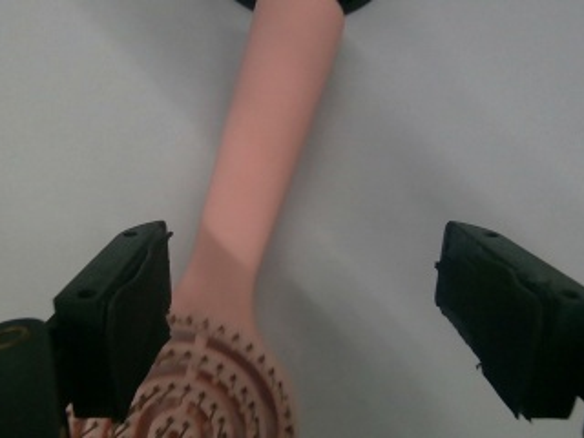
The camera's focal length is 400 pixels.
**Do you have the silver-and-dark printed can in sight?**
No.

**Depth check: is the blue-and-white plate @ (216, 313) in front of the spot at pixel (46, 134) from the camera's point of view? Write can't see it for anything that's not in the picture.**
can't see it

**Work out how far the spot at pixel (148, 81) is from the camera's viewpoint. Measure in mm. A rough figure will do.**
142 millimeters.

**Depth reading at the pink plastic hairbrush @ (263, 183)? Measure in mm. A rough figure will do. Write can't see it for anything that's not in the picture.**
116 millimeters.

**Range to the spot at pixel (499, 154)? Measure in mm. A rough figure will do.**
147 millimeters.

